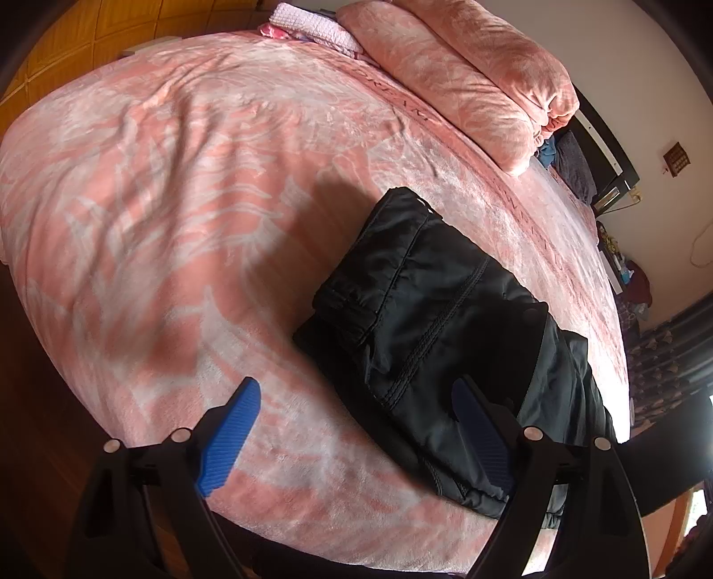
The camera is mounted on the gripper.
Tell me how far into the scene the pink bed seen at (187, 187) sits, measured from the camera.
16.6 cm.

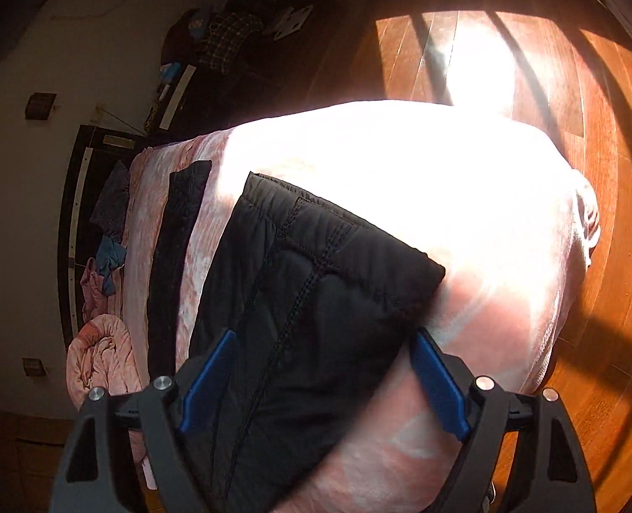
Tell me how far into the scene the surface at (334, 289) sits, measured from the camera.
11.8 cm.

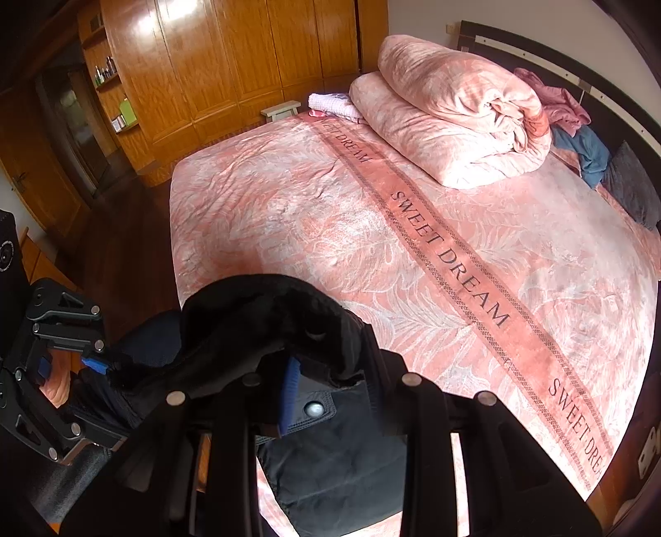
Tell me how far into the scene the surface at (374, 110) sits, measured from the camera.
75.2 cm.

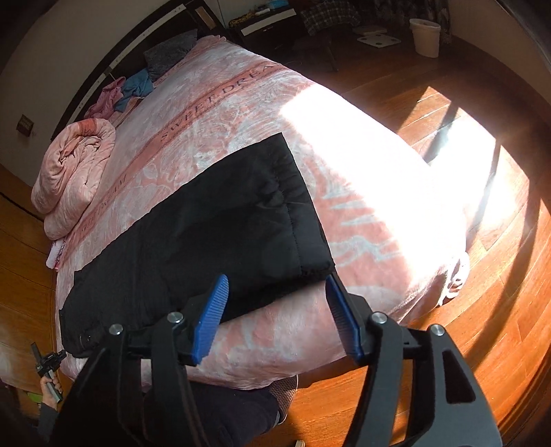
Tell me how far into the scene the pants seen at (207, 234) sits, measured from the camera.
23.9 cm.

